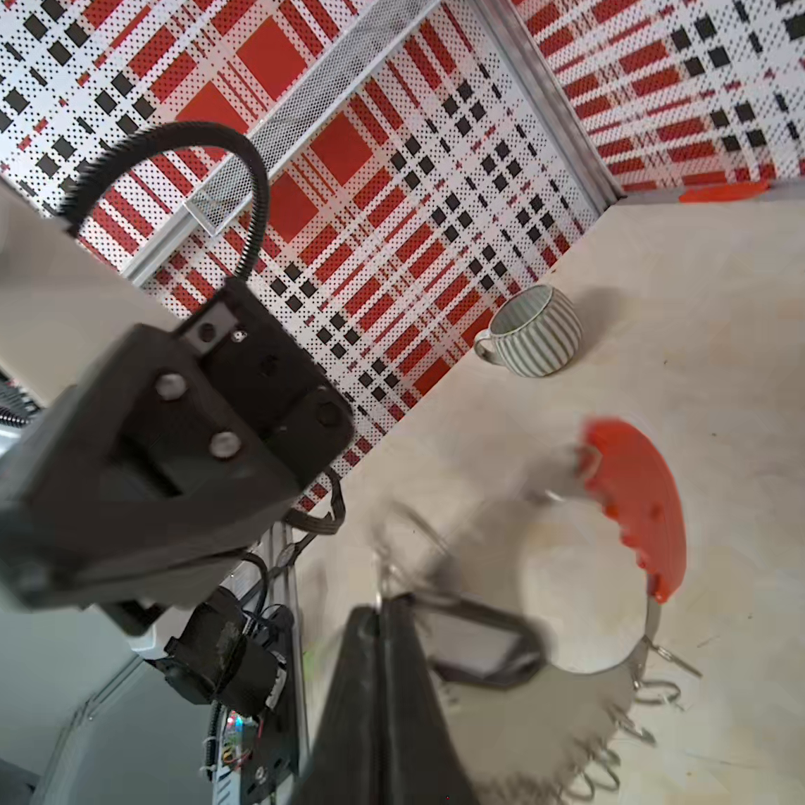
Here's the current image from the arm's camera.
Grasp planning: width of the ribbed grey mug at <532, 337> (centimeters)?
Around 10.7 cm.

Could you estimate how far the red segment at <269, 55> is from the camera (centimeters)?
Around 65.0 cm.

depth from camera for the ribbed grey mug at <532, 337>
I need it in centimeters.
Around 53.4 cm.

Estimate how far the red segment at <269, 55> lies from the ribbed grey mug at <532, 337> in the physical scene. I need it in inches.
Around 19.9 in.

